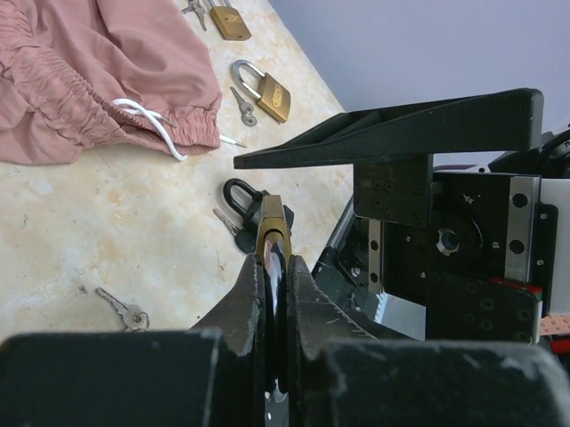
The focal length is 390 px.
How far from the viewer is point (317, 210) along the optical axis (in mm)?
543

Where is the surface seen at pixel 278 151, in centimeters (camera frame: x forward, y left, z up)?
(16.8, 0.3, 2.7)

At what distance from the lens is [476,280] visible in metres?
0.172

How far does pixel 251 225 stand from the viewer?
0.417 meters

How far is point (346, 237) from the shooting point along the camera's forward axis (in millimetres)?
552

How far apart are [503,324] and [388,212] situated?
0.074m

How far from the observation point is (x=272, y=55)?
0.624 metres

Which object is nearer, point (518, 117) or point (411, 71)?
point (518, 117)

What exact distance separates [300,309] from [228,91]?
0.457m

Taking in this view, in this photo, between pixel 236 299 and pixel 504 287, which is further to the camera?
pixel 504 287

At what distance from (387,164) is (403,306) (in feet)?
1.496

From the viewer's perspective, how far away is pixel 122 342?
0.034 meters

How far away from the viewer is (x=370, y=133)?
16.3cm

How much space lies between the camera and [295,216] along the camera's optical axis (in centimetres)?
50.0

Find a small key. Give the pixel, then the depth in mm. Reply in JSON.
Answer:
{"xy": [122, 310], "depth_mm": 295}

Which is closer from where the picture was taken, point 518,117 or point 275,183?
point 518,117

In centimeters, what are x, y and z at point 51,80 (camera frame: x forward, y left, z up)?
(27.0, 16.7, 9.5)
